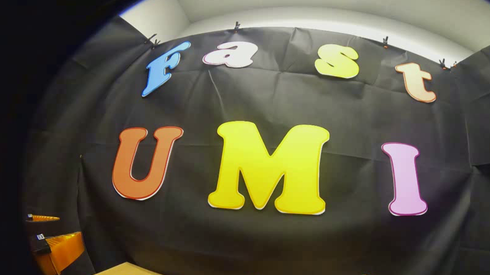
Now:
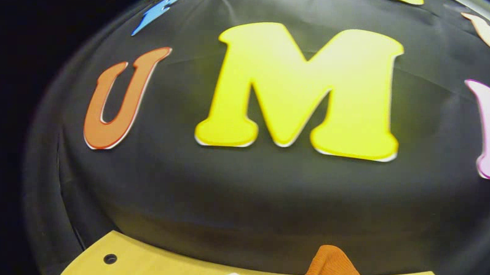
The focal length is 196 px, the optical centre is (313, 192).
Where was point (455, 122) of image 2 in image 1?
[370, 181]
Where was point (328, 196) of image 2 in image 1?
[286, 236]
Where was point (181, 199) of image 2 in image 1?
[197, 239]
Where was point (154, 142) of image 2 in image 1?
[179, 201]
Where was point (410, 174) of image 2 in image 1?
[336, 221]
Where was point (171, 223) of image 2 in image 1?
[187, 255]
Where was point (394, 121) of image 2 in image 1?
[322, 190]
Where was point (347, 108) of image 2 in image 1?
[294, 185]
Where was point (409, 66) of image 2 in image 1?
[336, 146]
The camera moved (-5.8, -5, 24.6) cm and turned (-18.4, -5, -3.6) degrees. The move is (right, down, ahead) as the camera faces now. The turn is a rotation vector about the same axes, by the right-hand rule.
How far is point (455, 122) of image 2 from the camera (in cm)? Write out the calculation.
Match in image 1: (370, 181)
Lens distortion: too large to triangulate
Estimated depth ≈ 31.5 cm
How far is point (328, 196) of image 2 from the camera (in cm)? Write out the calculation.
Match in image 1: (286, 236)
Lens distortion: too large to triangulate
Estimated depth ≈ 34.0 cm
